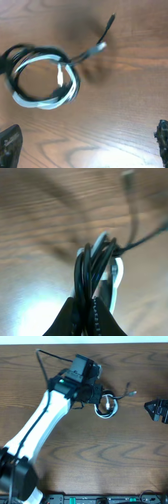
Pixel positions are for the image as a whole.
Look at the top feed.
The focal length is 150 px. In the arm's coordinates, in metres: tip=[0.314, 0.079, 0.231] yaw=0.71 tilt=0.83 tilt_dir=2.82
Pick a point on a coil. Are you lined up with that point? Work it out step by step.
Coil: at (44, 77)
Where the gripper would land if lowered straight down: (144, 128)
Offset right in the image ≈ -0.278 m
Offset up in the image ≈ 0.143 m
Image right, in the arm's axes = (cos(yaw), sin(yaw)) = (cos(0.71), sin(0.71)) = (0.758, 0.652)
Image up, in the arm's axes = (-sin(yaw), cos(yaw)) = (-0.652, 0.758)
Move = offset right · image right + offset up · image up = -0.278 · (0.758, 0.652) + 0.143 · (-0.652, 0.758) = (-0.304, -0.073) m
Goal = tip + move = (0.314, 0.079) + (-0.304, -0.073) = (0.010, 0.006) m
Distance to move = √((-0.304)² + (-0.073)²) = 0.313 m
Lined up (within 0.02 m)? 0.313 ≥ 0.02, so no
